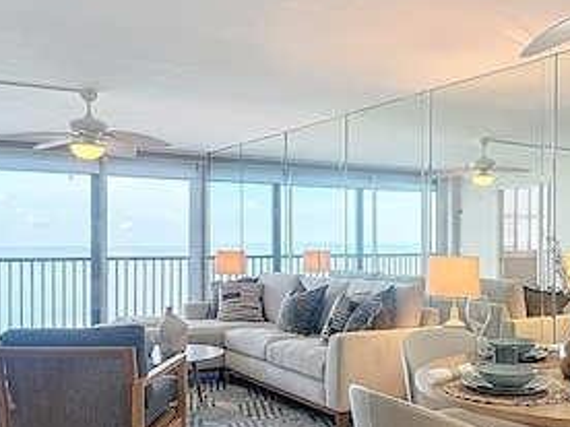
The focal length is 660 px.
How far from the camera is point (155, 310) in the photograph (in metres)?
9.00

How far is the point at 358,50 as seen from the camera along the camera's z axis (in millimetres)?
4048

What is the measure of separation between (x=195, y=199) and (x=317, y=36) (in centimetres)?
555

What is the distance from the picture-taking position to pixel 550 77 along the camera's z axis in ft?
14.6

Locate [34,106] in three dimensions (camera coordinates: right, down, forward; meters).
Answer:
(-2.14, -0.92, 6.13)

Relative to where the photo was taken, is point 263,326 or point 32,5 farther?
point 263,326

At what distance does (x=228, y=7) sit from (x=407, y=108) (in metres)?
2.70

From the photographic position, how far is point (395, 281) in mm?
5249

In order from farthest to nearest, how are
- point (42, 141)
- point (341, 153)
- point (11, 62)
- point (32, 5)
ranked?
point (341, 153), point (42, 141), point (11, 62), point (32, 5)

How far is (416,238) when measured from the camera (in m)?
6.64

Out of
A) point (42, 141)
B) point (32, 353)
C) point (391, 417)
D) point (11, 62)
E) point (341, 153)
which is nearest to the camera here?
point (391, 417)

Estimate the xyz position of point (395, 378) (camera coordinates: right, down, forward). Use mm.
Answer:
(761, 1124, 4388)

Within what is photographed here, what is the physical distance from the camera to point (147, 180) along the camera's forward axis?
884 cm

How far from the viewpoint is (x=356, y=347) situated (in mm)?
4221

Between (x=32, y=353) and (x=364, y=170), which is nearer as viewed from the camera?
(x=32, y=353)

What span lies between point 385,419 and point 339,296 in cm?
363

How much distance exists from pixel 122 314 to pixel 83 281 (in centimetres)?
65

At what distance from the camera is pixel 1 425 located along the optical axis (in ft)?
9.79

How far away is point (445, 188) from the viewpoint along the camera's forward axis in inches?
245

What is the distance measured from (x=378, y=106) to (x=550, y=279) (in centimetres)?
214

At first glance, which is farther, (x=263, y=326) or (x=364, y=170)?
(x=364, y=170)

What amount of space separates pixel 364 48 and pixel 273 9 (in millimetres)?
831

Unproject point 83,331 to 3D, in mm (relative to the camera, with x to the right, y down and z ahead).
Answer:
(-849, 513, 2958)
